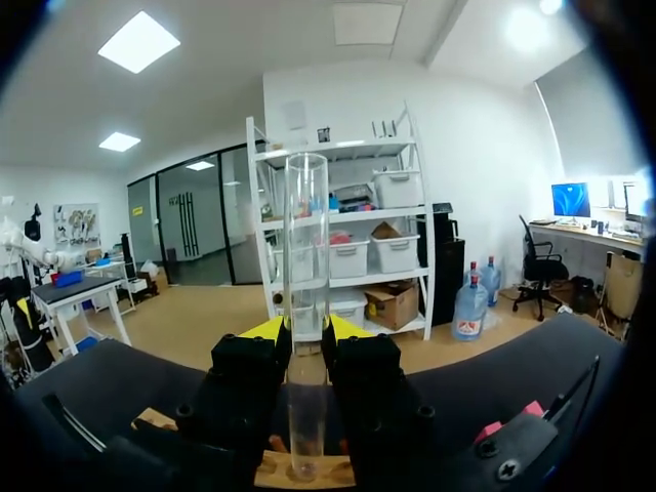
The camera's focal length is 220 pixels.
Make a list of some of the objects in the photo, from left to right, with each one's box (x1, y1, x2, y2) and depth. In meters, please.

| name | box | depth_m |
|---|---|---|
| white metal shelf | [254, 137, 414, 169] | 1.378 |
| white metal shelf | [260, 206, 425, 231] | 1.310 |
| white metal shelf | [271, 268, 428, 292] | 1.342 |
| white plastic storage bin | [330, 289, 367, 328] | 1.412 |
| white plastic storage bin | [330, 239, 370, 279] | 1.351 |
| cardboard box | [365, 281, 418, 330] | 1.332 |
| white plastic storage bin | [372, 235, 419, 274] | 1.309 |
| white plastic storage bin | [373, 170, 423, 208] | 1.257 |
| large blue water bottle | [452, 274, 488, 341] | 1.157 |
| large blue water bottle | [481, 256, 500, 306] | 1.446 |

